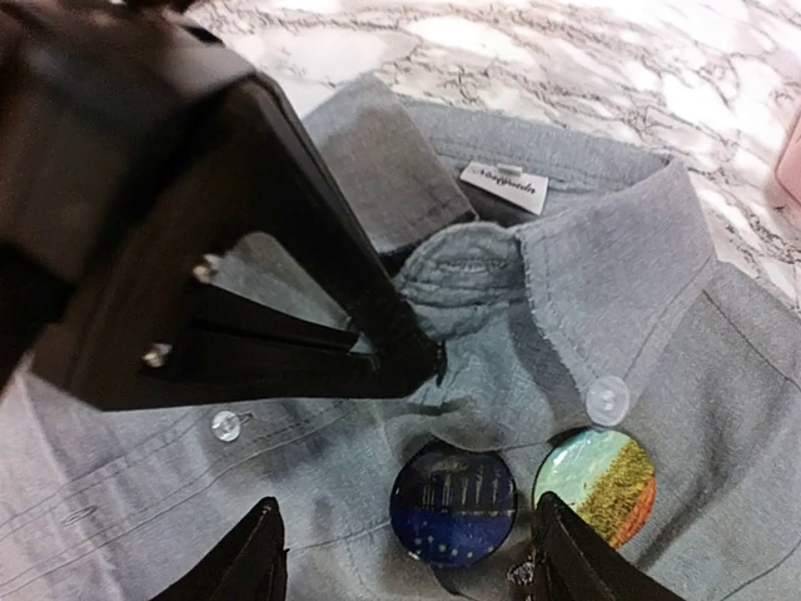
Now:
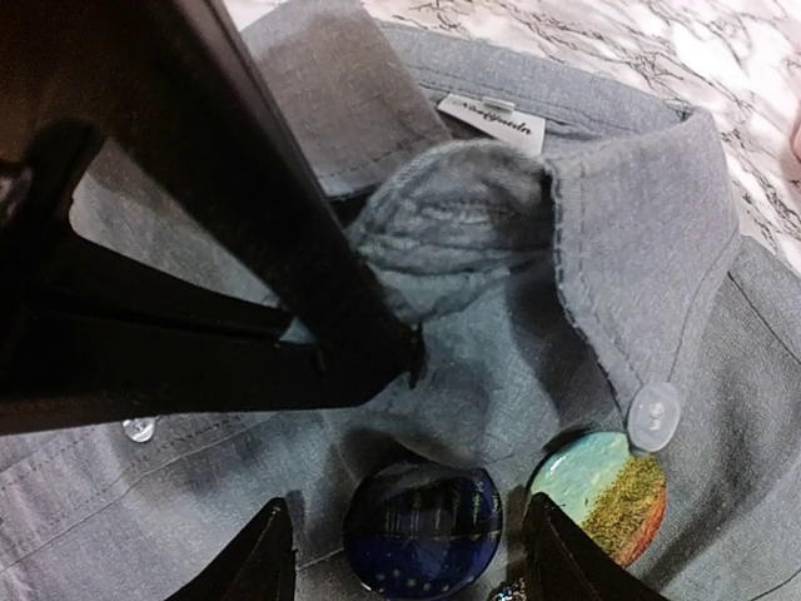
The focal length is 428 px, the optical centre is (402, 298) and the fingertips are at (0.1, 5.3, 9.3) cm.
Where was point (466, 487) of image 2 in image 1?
[486, 472]
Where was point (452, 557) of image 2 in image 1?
[475, 529]
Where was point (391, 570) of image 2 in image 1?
[426, 536]
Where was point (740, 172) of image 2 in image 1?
[723, 206]
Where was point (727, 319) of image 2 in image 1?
[708, 335]
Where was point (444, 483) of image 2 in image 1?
[469, 468]
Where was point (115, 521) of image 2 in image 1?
[198, 509]
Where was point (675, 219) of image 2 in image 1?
[636, 257]
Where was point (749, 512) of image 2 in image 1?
[725, 495]
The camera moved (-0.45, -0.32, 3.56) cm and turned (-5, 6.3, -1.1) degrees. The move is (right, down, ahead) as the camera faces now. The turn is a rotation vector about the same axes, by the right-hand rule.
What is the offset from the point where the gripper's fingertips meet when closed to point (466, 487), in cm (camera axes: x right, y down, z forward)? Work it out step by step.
In image 1: (486, 472)
Lens distortion: small
Corrected for the turn = (486, 472) rotated by (5, -6.3, 1.1) degrees = (433, 429)
Parallax in y = 429 − 487 = -58 px
Pixels from centre = 429 − 298 = 131 px
Depth = (focal length × move down − pixels from centre × move ahead) ÷ parallax = (428 × (-0.32) − 131 × 3.56) ÷ (-58) = (-136.96 − 466.36) ÷ (-58) = -603.32 ÷ (-58) = 10.4 cm
Right of the camera ≈ 1.7 cm
Down from the camera ≈ 5.0 cm
Offset = (right, down, depth) − fingertips = (1.7, 5.0, 10.4) − (0.1, 5.3, 9.3) = (1.6, -0.3, 1.1) cm
Between the fingers? maybe
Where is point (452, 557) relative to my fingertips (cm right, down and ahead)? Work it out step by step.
In image 1: (475, 529)
Lens distortion: too large to triangulate
Depth ≈ 9.2 cm
Right of the camera ≈ 1.2 cm
Down from the camera ≈ 6.4 cm
Offset = (right, down, depth) − fingertips = (1.2, 6.4, 9.2) − (0.1, 5.3, 9.3) = (1.1, 1.1, -0.1) cm
Between the fingers? yes
